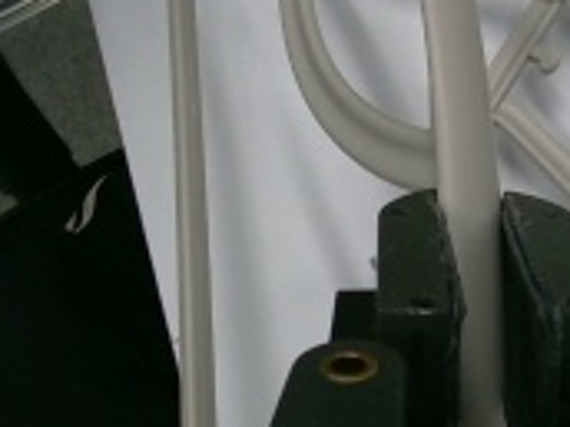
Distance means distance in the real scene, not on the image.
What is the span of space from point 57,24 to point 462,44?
110.6 centimetres

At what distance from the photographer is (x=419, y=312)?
7.8cm

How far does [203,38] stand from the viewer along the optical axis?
310 mm

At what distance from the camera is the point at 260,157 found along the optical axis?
273 mm

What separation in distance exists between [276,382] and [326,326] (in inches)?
0.93

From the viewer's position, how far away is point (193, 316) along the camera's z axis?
0.809ft

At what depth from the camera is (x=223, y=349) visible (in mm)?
245

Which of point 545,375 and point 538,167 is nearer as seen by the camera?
point 545,375

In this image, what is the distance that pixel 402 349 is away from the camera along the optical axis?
0.254 feet

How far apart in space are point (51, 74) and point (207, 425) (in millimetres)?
959

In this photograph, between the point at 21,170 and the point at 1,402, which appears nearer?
the point at 1,402

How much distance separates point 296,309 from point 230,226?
0.140ft

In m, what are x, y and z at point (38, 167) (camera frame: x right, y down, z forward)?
(-0.184, -0.035, 0.584)

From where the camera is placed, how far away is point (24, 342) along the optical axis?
0.297 m

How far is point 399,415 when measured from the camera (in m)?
0.065

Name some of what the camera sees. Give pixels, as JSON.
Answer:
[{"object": "grey hanger", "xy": [455, 61]}]

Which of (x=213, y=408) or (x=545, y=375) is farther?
(x=213, y=408)

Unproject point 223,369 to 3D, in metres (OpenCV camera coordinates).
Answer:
(-0.019, 0.051, 0.242)
